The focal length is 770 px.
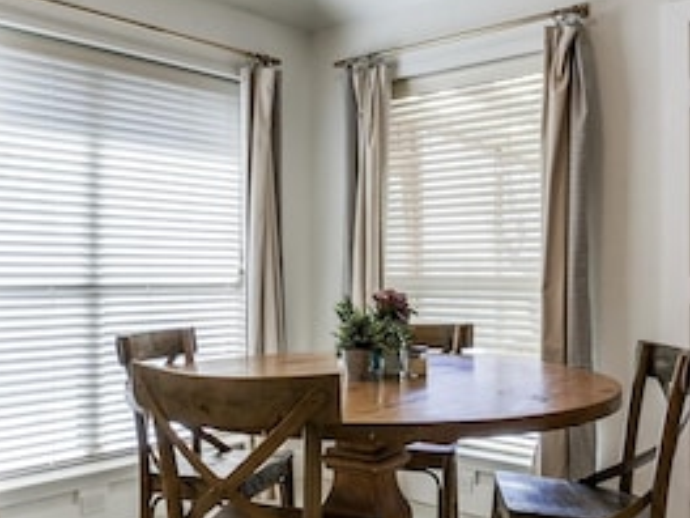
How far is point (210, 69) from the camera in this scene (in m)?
3.94

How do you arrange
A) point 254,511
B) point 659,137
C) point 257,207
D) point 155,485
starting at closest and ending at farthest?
point 254,511
point 155,485
point 659,137
point 257,207

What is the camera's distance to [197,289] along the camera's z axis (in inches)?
155

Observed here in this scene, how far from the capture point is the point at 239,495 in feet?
5.97

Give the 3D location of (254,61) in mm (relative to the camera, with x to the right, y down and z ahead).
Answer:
(-504, -1054, 4111)

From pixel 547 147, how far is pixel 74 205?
6.91 feet

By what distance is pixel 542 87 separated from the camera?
11.8ft

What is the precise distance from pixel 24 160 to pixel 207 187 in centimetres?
105

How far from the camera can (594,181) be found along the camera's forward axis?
11.5 feet

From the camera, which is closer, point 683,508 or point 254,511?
point 254,511

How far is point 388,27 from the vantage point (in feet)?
13.8

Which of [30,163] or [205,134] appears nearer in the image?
[30,163]

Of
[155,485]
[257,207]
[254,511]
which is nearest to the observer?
[254,511]

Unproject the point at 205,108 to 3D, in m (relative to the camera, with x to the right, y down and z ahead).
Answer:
(-0.75, -0.78, 3.96)

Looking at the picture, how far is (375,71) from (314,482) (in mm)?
2834

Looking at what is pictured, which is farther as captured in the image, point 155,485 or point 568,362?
point 568,362

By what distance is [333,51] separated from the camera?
4.46 m

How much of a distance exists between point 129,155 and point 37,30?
2.28ft

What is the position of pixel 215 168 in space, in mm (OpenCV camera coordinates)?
(-701, -474, 4014)

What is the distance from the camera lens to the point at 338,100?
4.39 m

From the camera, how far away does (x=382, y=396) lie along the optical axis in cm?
222

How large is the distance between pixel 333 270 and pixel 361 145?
2.40 ft

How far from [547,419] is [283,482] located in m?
1.21
